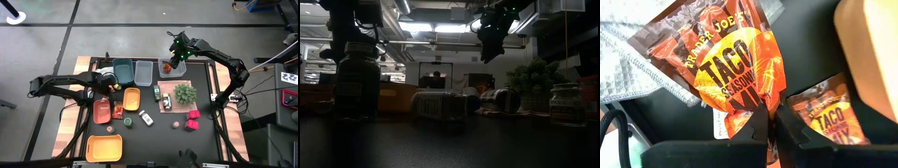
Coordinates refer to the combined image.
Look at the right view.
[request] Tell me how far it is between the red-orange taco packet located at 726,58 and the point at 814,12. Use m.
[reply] 0.132
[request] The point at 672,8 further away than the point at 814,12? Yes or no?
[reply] no
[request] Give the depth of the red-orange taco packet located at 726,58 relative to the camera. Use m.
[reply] 0.104
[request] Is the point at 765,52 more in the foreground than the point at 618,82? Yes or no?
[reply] yes
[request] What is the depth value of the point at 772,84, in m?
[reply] 0.094
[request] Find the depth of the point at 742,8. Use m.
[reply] 0.095
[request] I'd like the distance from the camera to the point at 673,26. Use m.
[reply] 0.100
